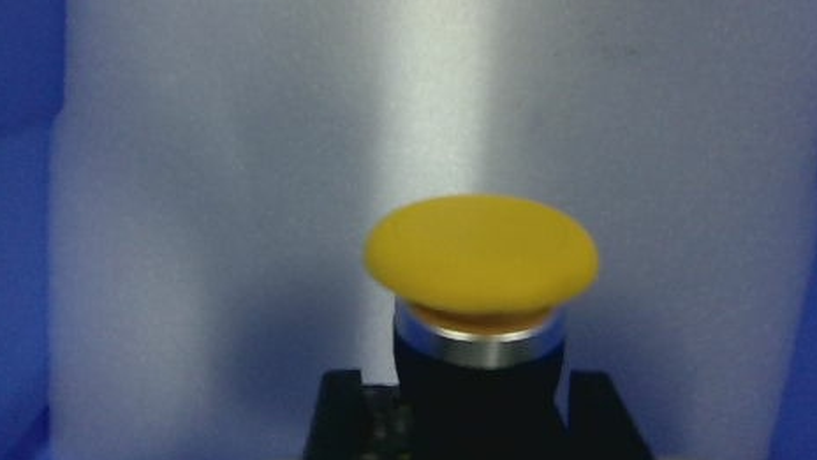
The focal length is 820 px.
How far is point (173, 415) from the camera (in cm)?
19.6
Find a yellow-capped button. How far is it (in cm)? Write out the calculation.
Pixel: (462, 254)
Opposite edges: (365, 254), (596, 254)
Size in pixels = 596 - 365 = 231 px
Real size: about 4.1 cm
Depth = focal length * real size / size in pixels = 820 * 4.1 / 231 = 14.6 cm
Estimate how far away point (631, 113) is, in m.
0.181
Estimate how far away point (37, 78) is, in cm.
16.9
